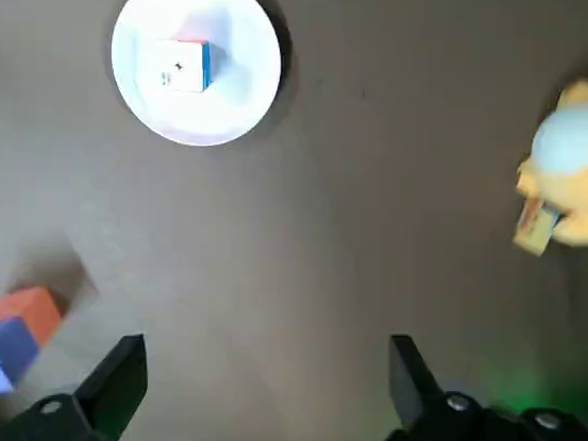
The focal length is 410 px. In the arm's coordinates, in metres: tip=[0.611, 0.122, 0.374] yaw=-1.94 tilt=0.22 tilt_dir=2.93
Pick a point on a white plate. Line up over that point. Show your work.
White plate: at (187, 4)
Where the gripper would land: (276, 140)
Offset right in the picture ≈ -0.092 m
Offset up in the picture ≈ 0.151 m
Picture right, in the arm's axes = (cos(yaw), sin(yaw)) = (cos(-1.94), sin(-1.94)) = (-0.361, -0.933)
Picture up, in the arm's axes = (-sin(yaw), cos(yaw)) = (0.933, -0.361)
Move = offset right × picture right + offset up × picture up = -0.092 × (-0.361, -0.933) + 0.151 × (0.933, -0.361) = (0.174, 0.031) m
New position = tip + move = (0.611, 0.122) + (0.174, 0.031) = (0.785, 0.153) m
Distance to move = √(0.174² + 0.031²) = 0.177 m
Lined up before the move (within 0.02 m)? 0.177 ≥ 0.02, so no
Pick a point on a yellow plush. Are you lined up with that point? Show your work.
Yellow plush: at (576, 169)
Where the gripper would land: (276, 140)
Offset right in the picture ≈ 0.305 m
Offset up in the picture ≈ -0.014 m
Picture right, in the arm's axes = (cos(yaw), sin(yaw)) = (cos(-1.94), sin(-1.94)) = (-0.361, -0.933)
Picture up, in the arm's axes = (-sin(yaw), cos(yaw)) = (0.933, -0.361)
Move = offset right × picture right + offset up × picture up = 0.305 × (-0.361, -0.933) + (-0.014) × (0.933, -0.361) = (-0.123, -0.280) m
New position = tip + move = (0.611, 0.122) + (-0.123, -0.280) = (0.488, -0.158) m
Distance to move = √((-0.123)² + (-0.280)²) = 0.306 m
Lined up (within 0.02 m)? 0.306 ≥ 0.02, so no
